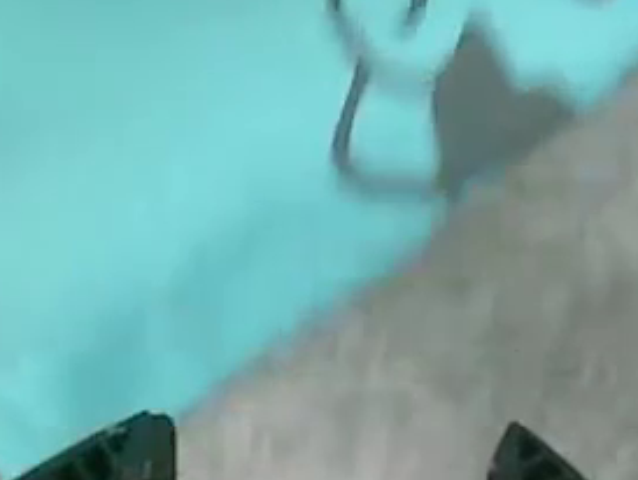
Calculate the distance from the point at (175, 29) to the point at (313, 106).
(a) 0.054 m
(b) 0.028 m
b

Estimate the camera's range to the point at (511, 329).
(a) 0.138 m
(b) 0.208 m
b

Give the depth of the point at (303, 241) relative to the camera.
(a) 1.158 m
(b) 0.355 m
(c) 0.641 m
(d) 0.197 m
d

Distance between the point at (511, 329) and the point at (450, 399) please
I need it in m.
0.018 m

If I'm looking through this camera, how far away is the point at (450, 399)?
(a) 0.948 m
(b) 0.348 m
(c) 0.211 m
(d) 0.574 m
c

Camera-to-point at (175, 29) range?
(a) 0.089 m
(b) 0.181 m
b

Length of the straight line joining the point at (303, 241) and the point at (301, 99)?
(a) 0.105 m
(b) 0.027 m
(c) 0.053 m
(d) 0.209 m
b

Report the depth value at the point at (301, 99).
(a) 0.311 m
(b) 0.113 m
(c) 0.188 m
c

